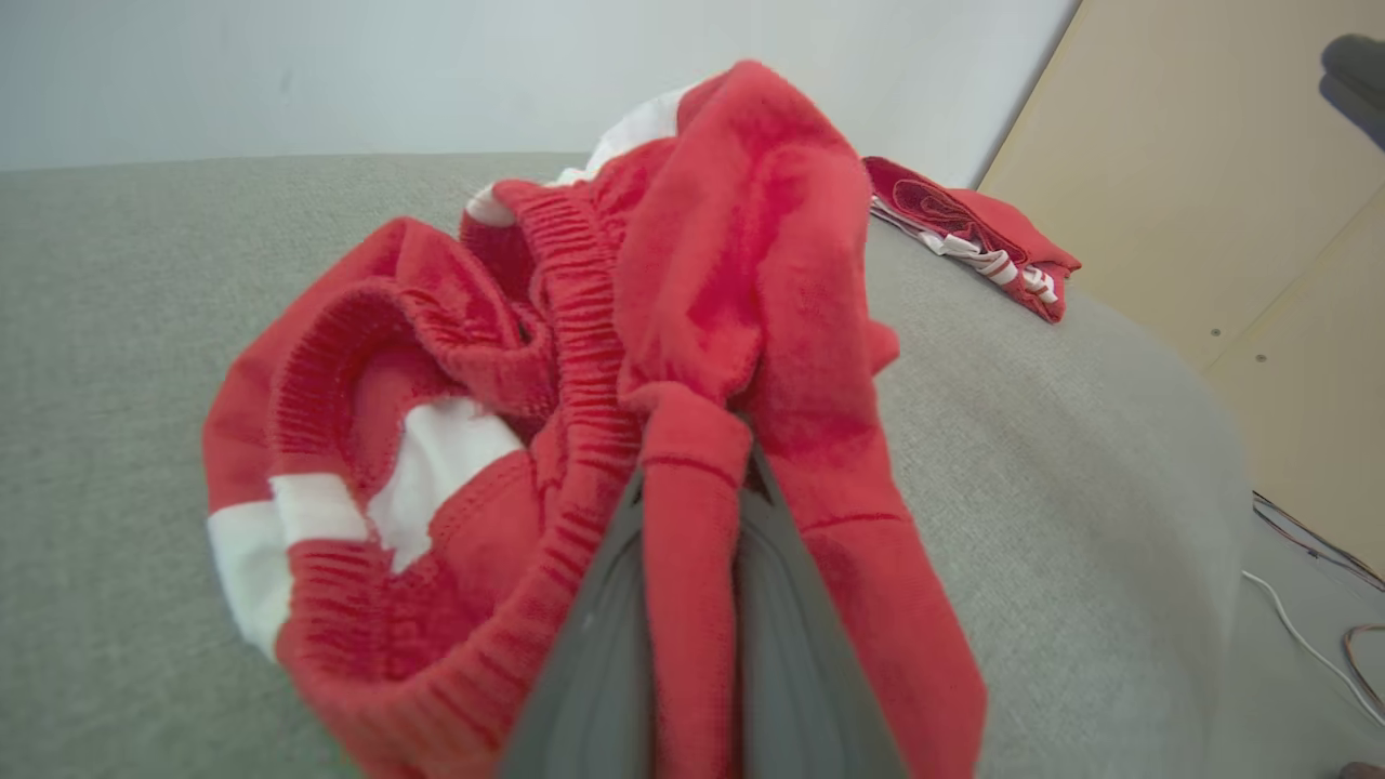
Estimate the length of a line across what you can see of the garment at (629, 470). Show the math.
Physical size ≈ 12.1 cm
Endpoints: (217, 565), (875, 414)
Size in the image = √((875 - 217)² + (565 - 414)²) = 675 px
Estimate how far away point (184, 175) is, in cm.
20.5
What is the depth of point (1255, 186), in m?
0.760
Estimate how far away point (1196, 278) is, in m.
0.842
